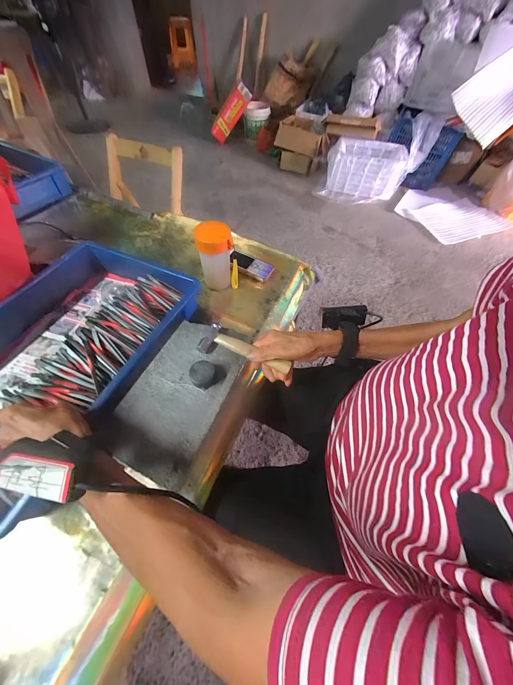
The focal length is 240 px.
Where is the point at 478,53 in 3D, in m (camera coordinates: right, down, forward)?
(1.352, -1.767, 1.445)

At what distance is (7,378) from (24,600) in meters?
0.308

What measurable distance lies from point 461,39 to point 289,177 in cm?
122.3

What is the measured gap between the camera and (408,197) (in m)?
1.796

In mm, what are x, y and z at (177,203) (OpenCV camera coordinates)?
(-350, -614, 1029)

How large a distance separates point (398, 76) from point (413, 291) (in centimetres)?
160.1

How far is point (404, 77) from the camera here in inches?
64.53

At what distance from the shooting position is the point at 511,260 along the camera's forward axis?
263 millimetres

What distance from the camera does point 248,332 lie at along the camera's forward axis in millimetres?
483

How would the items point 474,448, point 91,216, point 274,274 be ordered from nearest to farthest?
point 474,448, point 274,274, point 91,216

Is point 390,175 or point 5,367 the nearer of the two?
point 5,367

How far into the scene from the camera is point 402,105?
170.4 centimetres

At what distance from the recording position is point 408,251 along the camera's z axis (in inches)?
58.86

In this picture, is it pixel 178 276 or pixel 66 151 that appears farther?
pixel 66 151

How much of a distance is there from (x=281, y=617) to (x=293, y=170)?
266.8 cm

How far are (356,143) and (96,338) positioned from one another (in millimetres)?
2295

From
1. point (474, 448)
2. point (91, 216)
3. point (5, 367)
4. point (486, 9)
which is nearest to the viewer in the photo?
point (474, 448)

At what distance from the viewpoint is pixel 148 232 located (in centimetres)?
63.3

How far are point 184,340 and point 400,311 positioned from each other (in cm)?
120.9

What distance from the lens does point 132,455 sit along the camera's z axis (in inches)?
11.73

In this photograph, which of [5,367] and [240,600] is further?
[5,367]

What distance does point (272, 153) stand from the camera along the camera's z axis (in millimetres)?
2002

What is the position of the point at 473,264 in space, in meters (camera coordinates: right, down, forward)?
(1.305, -0.475, 1.444)
